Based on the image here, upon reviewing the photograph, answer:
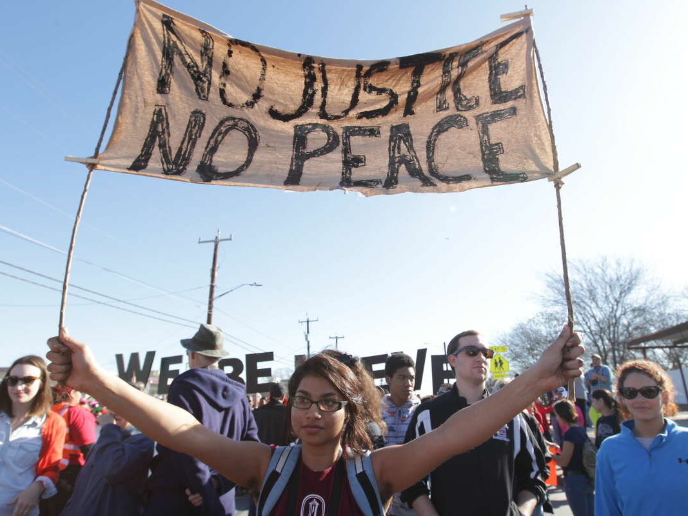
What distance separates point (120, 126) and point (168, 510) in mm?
2580

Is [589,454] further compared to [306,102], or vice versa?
[589,454]

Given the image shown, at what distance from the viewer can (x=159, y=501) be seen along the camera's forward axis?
3243 millimetres

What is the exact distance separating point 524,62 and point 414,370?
9.69 feet

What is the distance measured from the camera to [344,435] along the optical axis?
2.28 meters

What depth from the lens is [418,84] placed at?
369 centimetres

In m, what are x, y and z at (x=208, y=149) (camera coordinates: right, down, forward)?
(-0.96, -0.77, 3.43)

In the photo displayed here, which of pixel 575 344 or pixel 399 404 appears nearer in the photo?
pixel 575 344

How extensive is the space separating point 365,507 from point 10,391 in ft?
11.3

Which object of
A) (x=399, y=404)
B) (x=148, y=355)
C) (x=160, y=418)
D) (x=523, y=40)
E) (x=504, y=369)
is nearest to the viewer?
(x=160, y=418)

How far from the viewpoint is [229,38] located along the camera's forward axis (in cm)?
360

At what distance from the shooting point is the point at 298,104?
3.71m

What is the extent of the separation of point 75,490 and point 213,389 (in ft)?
4.39

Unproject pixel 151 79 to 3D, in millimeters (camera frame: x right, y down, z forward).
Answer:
(-1354, -1253, 3389)

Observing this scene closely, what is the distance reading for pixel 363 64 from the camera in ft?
12.4

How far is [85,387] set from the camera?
6.46 ft

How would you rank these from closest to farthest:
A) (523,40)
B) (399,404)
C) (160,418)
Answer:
1. (160,418)
2. (523,40)
3. (399,404)

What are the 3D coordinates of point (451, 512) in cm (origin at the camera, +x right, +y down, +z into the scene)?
(62, 146, 275)

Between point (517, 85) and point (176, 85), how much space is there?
95.7 inches

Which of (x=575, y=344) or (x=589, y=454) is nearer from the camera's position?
(x=575, y=344)

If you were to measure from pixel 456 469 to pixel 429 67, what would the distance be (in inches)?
113

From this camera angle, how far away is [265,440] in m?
8.05

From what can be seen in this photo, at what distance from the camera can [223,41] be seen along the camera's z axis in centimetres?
360
